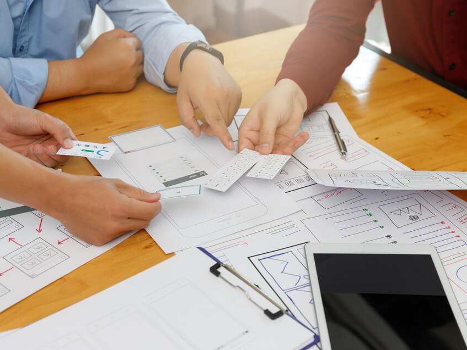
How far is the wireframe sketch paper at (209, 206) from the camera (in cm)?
74.5
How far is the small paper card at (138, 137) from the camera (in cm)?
89.9
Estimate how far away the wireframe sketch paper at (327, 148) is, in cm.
84.8
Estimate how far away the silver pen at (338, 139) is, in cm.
89.0
